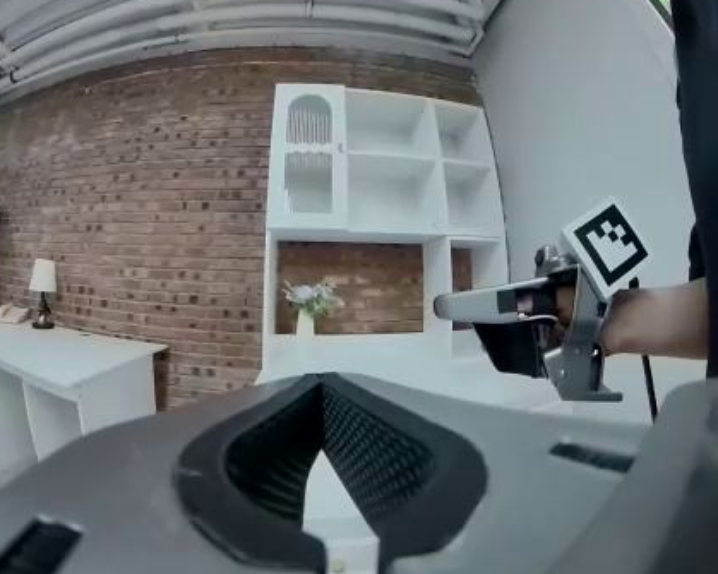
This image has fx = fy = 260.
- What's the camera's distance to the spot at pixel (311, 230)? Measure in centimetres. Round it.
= 94
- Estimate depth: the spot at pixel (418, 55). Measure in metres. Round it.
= 1.37
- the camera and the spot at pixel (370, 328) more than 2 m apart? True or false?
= False
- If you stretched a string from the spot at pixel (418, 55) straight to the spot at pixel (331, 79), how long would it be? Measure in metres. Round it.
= 0.70
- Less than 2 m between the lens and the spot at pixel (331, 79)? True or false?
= True
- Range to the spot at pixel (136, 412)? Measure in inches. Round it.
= 32
